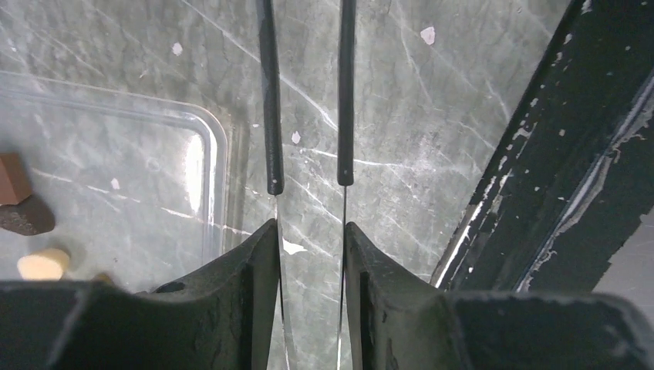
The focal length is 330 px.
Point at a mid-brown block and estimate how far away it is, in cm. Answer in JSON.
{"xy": [19, 196], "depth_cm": 23.8}
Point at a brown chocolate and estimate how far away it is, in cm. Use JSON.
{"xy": [28, 217], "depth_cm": 24.4}
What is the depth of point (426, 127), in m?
0.225
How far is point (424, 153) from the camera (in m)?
0.231
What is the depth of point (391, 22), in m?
0.203
